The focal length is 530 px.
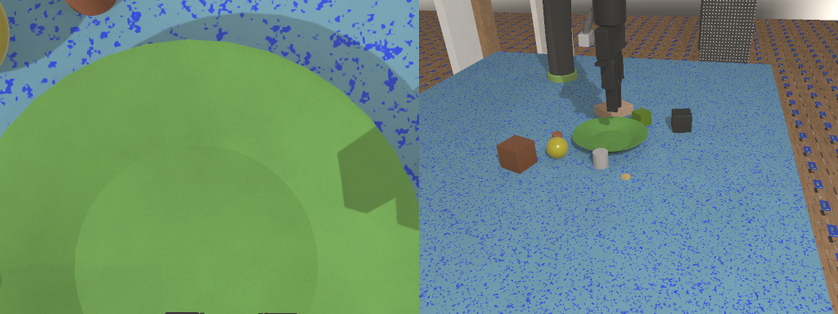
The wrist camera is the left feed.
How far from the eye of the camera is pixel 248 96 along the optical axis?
18.6cm

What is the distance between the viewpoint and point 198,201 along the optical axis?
196mm

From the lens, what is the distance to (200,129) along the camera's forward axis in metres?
0.194

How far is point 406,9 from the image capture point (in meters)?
0.200

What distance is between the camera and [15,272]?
0.187m

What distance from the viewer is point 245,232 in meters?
0.196

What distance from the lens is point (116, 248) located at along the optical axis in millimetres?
197

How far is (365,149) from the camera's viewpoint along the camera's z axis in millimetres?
181

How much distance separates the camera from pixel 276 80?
181 millimetres
